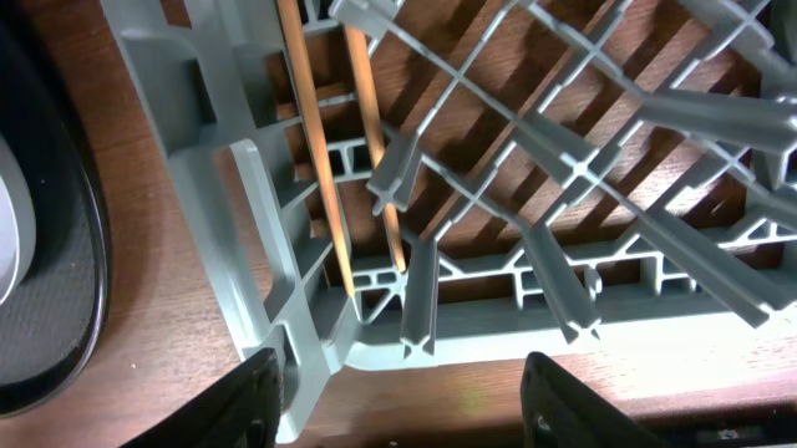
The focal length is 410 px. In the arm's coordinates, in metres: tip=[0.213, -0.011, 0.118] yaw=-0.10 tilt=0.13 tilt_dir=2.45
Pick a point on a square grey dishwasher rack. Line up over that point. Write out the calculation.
Square grey dishwasher rack: at (325, 331)
Where the gripper would land: (422, 205)
Offset right in the image ≈ -0.040 m
Offset up in the image ≈ -0.046 m
Image right, in the arm's axes = (cos(yaw), sin(yaw)) = (cos(-0.10), sin(-0.10)) = (0.995, -0.100)
Image up, in the arm's axes = (-sin(yaw), cos(yaw)) = (0.100, 0.995)
Move = offset right × image right + offset up × image up = -0.040 × (0.995, -0.100) + (-0.046) × (0.100, 0.995) = (-0.044, -0.042) m
New position = tip + move = (0.213, -0.011) + (-0.044, -0.042) = (0.169, -0.053) m
Length of the move = √((-0.044)² + (-0.042)²) = 0.061 m
Lined up before moving (within 0.02 m)? 0.061 ≥ 0.02, so no
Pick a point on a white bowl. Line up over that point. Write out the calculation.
White bowl: at (20, 240)
Where the gripper would land: (422, 205)
Offset right in the image ≈ -0.228 m
Offset up in the image ≈ -0.026 m
Image right, in the arm's axes = (cos(yaw), sin(yaw)) = (cos(-0.10), sin(-0.10)) = (0.995, -0.100)
Image up, in the arm's axes = (-sin(yaw), cos(yaw)) = (0.100, 0.995)
Move = offset right × image right + offset up × image up = -0.228 × (0.995, -0.100) + (-0.026) × (0.100, 0.995) = (-0.229, -0.003) m
New position = tip + move = (0.213, -0.011) + (-0.229, -0.003) = (-0.016, -0.014) m
Length of the move = √((-0.229)² + (-0.003)²) = 0.229 m
Lined up before moving (within 0.02 m)? 0.229 ≥ 0.02, so no
